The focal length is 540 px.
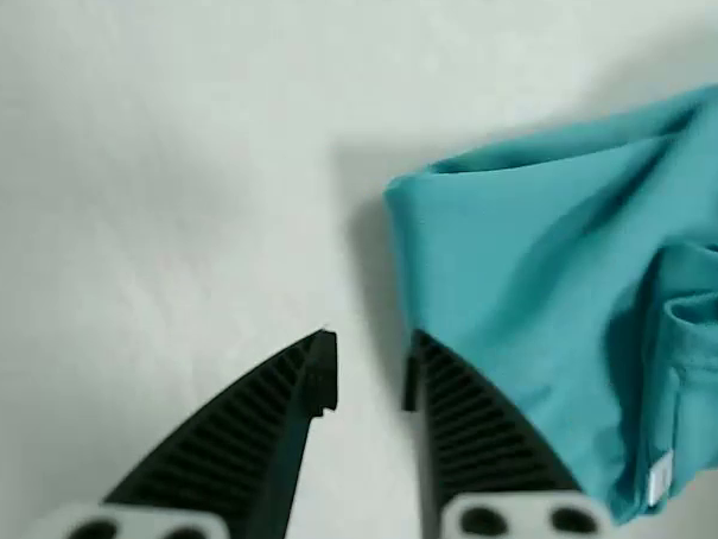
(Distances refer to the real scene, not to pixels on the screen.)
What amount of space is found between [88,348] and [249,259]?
0.233ft

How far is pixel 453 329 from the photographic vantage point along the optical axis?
19.7 centimetres

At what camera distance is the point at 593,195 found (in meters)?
0.189

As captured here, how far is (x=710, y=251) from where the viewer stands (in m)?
0.185

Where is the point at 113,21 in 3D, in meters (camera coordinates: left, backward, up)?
(0.079, -0.172, 0.079)

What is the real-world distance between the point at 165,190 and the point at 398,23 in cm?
9.6

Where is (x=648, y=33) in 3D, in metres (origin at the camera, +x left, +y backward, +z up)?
(-0.091, -0.171, 0.074)

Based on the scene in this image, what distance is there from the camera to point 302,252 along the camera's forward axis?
193 mm

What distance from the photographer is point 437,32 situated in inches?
6.85

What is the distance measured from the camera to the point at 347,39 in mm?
174

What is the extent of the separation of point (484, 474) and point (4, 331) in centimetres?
19.1

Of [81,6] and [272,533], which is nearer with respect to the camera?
[272,533]

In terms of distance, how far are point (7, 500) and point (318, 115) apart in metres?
0.203

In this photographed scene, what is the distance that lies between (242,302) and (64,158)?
7.8cm

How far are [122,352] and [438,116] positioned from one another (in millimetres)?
143

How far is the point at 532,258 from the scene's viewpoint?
0.197 m

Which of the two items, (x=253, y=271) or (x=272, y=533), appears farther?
(x=253, y=271)

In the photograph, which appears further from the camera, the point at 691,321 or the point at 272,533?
the point at 691,321

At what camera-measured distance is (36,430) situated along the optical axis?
21.3 centimetres

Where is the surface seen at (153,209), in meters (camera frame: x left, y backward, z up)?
(0.072, -0.190, 0.021)

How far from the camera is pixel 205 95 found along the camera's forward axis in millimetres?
179
